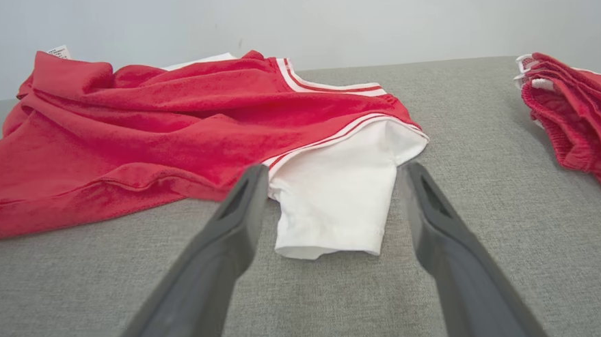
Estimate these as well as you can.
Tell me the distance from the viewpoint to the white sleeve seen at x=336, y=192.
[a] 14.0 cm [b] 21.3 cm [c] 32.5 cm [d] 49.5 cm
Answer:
[b] 21.3 cm
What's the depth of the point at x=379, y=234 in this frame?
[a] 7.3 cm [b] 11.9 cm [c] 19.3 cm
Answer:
[c] 19.3 cm
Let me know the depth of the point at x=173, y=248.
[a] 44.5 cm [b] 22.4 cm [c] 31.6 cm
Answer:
[b] 22.4 cm
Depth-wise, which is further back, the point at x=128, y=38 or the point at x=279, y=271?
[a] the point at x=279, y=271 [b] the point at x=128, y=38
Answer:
[b] the point at x=128, y=38
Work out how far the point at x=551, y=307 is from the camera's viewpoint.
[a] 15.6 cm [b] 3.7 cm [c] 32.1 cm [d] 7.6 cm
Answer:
[a] 15.6 cm
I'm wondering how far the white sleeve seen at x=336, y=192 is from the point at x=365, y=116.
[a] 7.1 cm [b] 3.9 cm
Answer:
[a] 7.1 cm
